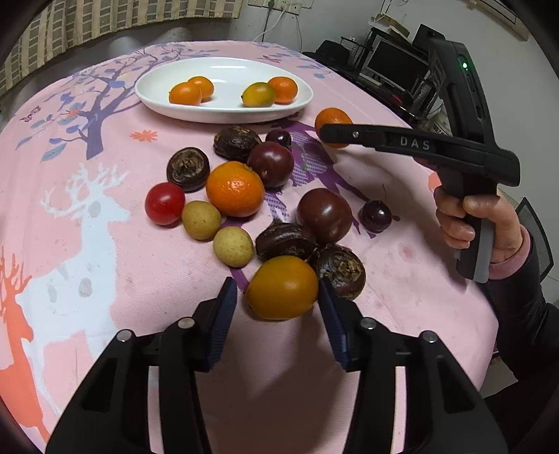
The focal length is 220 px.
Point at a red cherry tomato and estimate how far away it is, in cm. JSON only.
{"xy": [164, 203], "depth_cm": 12.6}
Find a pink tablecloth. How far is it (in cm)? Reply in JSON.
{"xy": [105, 244], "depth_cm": 11.9}
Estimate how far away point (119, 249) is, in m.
0.121
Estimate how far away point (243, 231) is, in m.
0.131
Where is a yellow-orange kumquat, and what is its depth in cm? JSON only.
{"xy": [283, 287], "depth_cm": 10.6}
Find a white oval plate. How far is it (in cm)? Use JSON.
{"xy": [224, 114], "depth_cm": 18.1}
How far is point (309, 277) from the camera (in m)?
0.114
